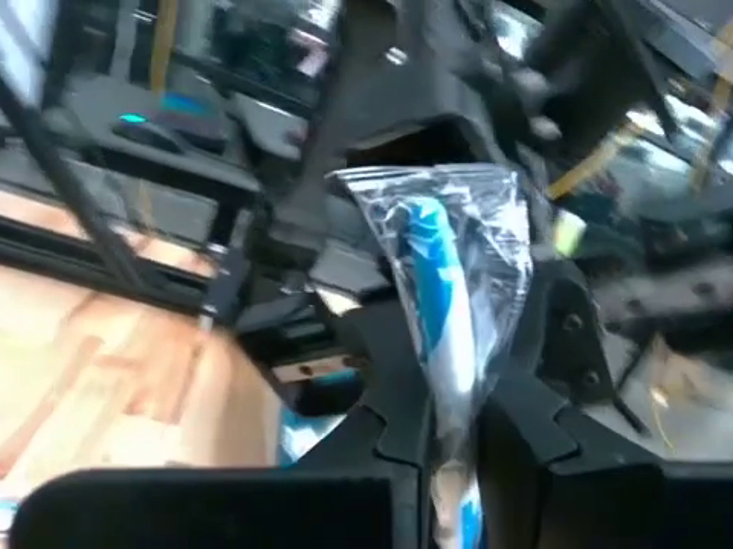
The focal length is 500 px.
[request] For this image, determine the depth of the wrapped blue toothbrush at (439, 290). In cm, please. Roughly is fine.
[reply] The wrapped blue toothbrush at (439, 290) sits about 8 cm away.
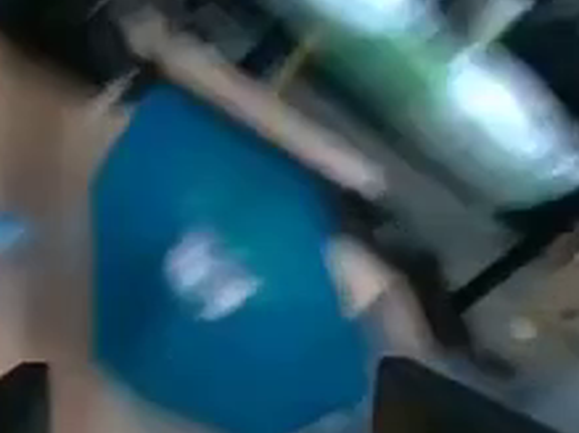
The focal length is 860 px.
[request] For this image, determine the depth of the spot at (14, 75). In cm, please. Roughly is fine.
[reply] The spot at (14, 75) sits about 51 cm away.
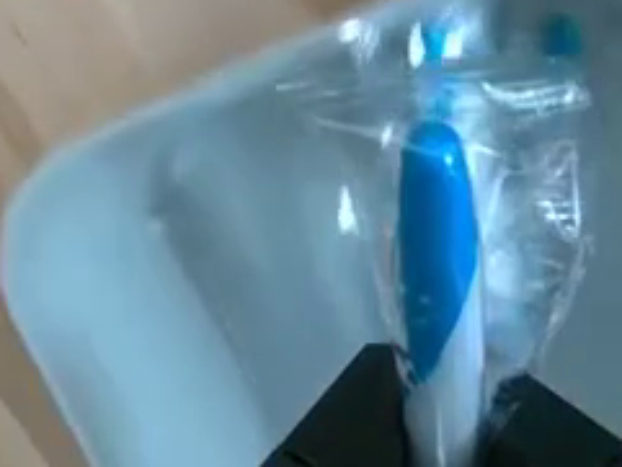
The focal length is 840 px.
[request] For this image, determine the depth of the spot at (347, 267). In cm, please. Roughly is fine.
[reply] The spot at (347, 267) sits about 22 cm away.
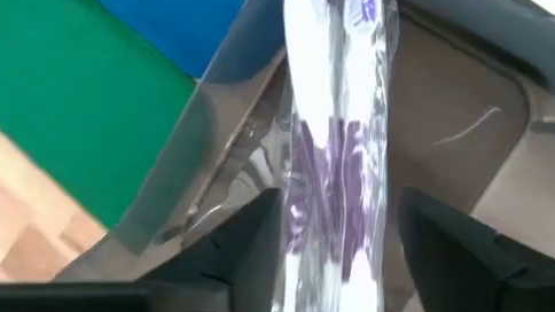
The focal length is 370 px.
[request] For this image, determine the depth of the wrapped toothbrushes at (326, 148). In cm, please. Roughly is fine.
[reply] The wrapped toothbrushes at (326, 148) sits about 13 cm away.
